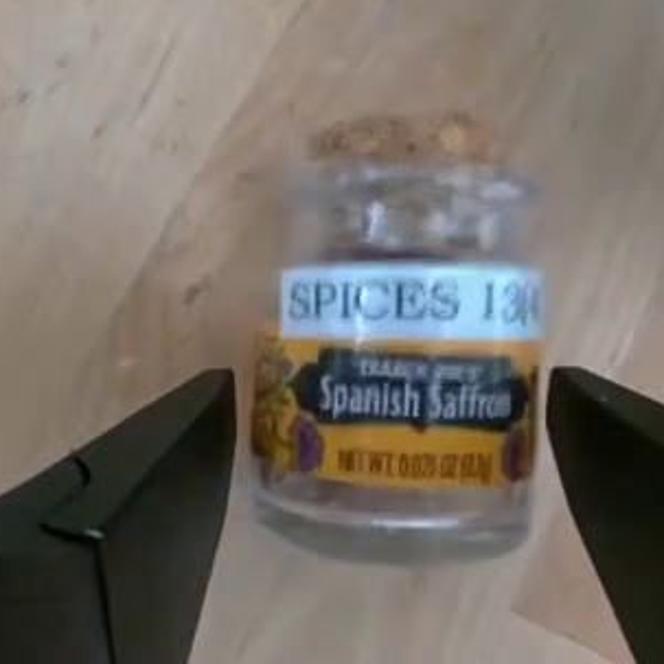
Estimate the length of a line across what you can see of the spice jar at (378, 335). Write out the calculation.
Real size ≈ 3.7 cm
Edge pixels: (266, 332), (540, 340)
Size in pixels = sqrt((540 - 266)^2 + (340 - 332)^2) = 274 px
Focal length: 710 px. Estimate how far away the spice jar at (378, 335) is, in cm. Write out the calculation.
Depth = focal length * real size / size in pixels = 710 * 3.7 / 274 = 9.6 cm
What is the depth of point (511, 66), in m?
0.14
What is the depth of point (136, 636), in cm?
6.7
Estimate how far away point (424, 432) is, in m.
0.09
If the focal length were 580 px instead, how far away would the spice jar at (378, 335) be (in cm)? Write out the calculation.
Depth = focal length * real size / size in pixels = 580 * 3.7 / 274 = 7.8 cm
